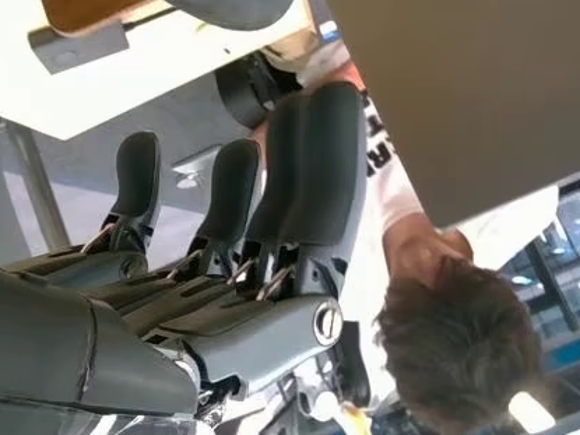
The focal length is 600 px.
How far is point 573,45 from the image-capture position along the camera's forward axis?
1.041 ft

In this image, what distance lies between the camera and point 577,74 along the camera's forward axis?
0.312m

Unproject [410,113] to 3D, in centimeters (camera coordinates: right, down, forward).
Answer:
(6.7, -5.9, 33.7)

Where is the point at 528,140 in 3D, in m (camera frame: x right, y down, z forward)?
(0.124, -0.040, 0.310)

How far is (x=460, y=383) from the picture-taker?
69.5 cm

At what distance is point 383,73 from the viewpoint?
0.350 m

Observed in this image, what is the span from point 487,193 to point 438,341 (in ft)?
1.422

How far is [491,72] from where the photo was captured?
1.077ft

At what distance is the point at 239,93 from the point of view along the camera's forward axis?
93.5 cm

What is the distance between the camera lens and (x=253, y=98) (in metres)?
0.929

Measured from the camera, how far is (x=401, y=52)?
35.0 centimetres

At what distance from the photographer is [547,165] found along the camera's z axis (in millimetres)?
303

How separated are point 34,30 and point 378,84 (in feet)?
0.870

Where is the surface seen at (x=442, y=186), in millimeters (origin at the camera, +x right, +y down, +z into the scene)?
(80, -17, 319)
